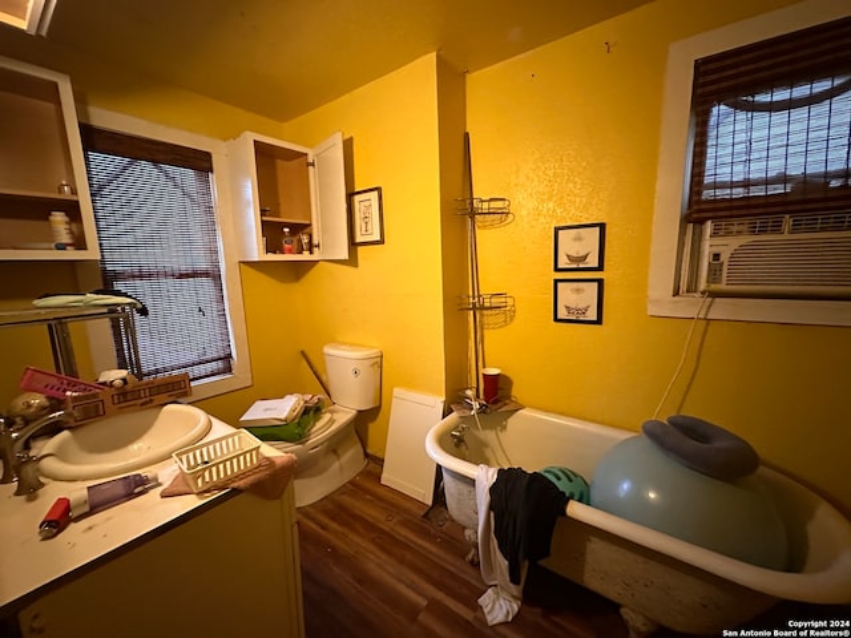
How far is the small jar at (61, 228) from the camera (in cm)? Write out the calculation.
Edge pixels: (58, 210), (66, 250)
Real size ≈ 17.4 cm
Size in pixels = √((66 − 58)² + (250 − 210)²) = 41 px
Focal length ≈ 340 px
Depth = focal length × real size ÷ size in pixels = 340 × 17.4 ÷ 41 = 144.3 cm
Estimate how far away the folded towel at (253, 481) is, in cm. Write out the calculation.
Edge pixels: (160, 495), (293, 474)
Real size ≈ 38.2 cm
Size in pixels = √((293 − 160)² + (495 − 474)²) = 135 px
Depth = focal length × real size ÷ size in pixels = 340 × 38.2 ÷ 135 = 96.2 cm
